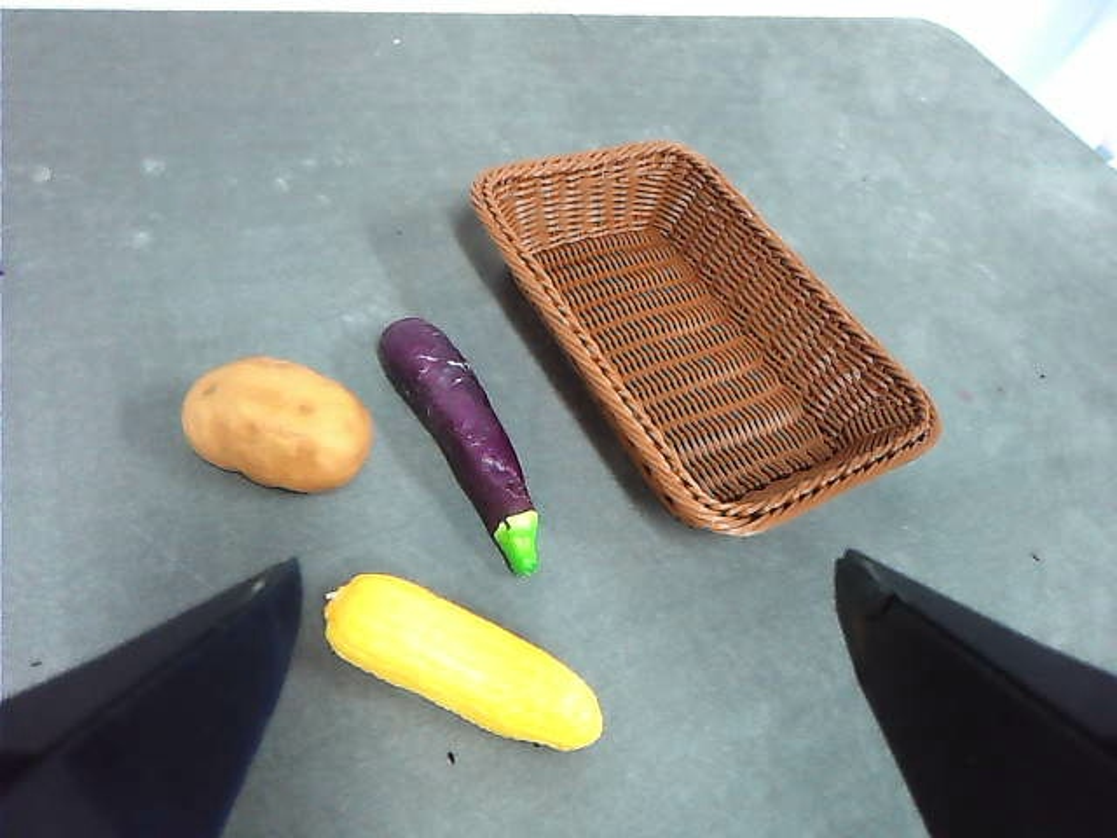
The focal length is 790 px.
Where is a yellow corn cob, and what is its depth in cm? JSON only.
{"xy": [390, 627], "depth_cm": 34.4}
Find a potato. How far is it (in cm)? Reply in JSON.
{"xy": [269, 419], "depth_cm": 38.0}
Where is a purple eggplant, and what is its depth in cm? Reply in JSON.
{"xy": [428, 370], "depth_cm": 44.3}
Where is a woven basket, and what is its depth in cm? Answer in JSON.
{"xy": [754, 402], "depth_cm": 53.0}
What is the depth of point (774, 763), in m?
0.393
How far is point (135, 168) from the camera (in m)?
0.536
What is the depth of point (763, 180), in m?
0.718
